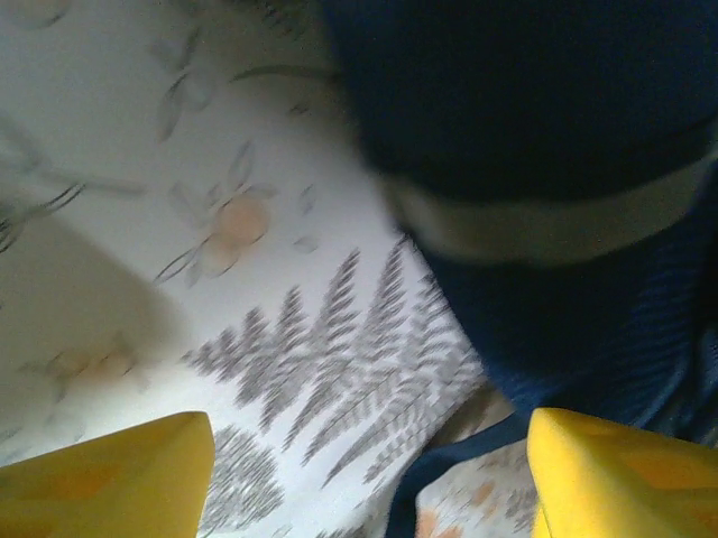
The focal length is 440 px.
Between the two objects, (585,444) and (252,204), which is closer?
(585,444)

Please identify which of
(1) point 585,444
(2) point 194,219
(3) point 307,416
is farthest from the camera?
(3) point 307,416

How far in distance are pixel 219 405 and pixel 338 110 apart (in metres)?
0.084

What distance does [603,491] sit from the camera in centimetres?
6.6

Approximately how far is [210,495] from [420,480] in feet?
0.334

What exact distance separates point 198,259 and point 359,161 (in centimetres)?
4.9

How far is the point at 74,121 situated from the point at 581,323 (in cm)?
11.3

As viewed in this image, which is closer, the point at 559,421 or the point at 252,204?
the point at 559,421

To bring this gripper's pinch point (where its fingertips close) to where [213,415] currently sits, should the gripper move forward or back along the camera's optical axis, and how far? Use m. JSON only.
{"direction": "forward", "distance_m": 0.026}

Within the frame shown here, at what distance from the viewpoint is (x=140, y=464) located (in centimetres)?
6.9

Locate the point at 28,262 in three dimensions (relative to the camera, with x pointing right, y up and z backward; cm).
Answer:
(-6.3, 0.1, -8.2)

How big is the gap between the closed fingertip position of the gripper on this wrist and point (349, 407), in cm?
6.0

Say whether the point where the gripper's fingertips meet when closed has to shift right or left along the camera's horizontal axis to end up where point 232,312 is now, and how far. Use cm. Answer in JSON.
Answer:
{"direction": "left", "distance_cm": 3.5}

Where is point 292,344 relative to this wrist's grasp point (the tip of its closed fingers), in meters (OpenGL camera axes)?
(-0.022, 0.013, -0.033)

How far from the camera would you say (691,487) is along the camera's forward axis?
6.4 centimetres

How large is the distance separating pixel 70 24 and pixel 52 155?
2.2 centimetres

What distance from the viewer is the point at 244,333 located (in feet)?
0.380

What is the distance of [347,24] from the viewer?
0.094 metres

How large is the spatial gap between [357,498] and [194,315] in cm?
11.4

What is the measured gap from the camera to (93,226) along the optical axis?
8.6 centimetres

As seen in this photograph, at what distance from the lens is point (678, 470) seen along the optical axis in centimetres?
6.9

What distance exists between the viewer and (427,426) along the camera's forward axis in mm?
187

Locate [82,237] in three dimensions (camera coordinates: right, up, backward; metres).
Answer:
(-0.055, 0.006, -0.086)

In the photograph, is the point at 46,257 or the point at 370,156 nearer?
the point at 46,257

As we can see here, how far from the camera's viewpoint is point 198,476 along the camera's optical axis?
86mm

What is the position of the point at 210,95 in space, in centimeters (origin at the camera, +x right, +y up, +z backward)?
(-3.2, 3.6, -9.0)

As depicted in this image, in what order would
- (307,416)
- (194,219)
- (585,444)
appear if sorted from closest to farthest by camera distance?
(585,444) < (194,219) < (307,416)
